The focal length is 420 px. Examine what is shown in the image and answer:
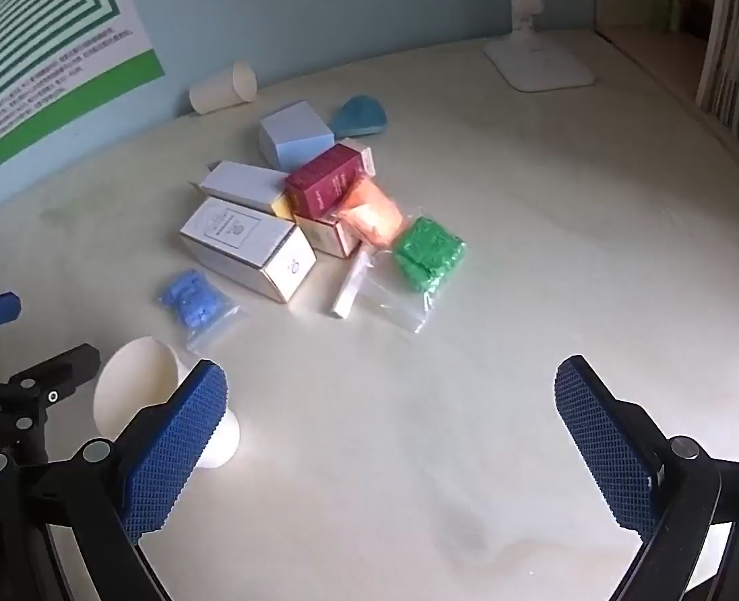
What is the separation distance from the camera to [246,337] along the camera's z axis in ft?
1.015

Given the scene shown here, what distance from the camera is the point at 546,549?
0.634 feet

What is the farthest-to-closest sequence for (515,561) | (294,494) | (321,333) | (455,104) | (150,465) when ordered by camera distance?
(455,104) > (321,333) > (294,494) > (515,561) > (150,465)

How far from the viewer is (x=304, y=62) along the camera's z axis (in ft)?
1.767

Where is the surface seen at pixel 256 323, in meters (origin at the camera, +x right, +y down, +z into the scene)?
(-0.088, 0.019, 0.316)

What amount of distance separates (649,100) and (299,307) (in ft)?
1.608

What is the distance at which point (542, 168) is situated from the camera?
1.180ft

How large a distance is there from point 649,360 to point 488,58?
46.6 cm

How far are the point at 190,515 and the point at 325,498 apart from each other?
0.312 feet

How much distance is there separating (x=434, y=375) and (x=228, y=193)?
0.758ft

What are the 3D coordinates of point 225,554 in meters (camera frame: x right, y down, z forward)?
(-0.093, 0.165, 0.218)

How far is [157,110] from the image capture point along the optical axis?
1.813 ft

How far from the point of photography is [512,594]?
18.3cm

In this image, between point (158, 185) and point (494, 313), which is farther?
point (158, 185)

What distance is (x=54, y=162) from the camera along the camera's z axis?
22.55 inches

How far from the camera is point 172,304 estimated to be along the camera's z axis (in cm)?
33.6

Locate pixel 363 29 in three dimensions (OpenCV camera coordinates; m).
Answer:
(-0.013, -0.388, 0.507)

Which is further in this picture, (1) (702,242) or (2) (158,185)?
(2) (158,185)

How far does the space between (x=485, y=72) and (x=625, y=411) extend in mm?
525

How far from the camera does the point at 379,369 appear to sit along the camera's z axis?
279 millimetres

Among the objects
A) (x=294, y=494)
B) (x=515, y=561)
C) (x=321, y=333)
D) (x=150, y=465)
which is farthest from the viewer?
(x=321, y=333)

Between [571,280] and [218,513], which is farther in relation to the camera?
[571,280]

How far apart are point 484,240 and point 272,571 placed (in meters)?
0.289
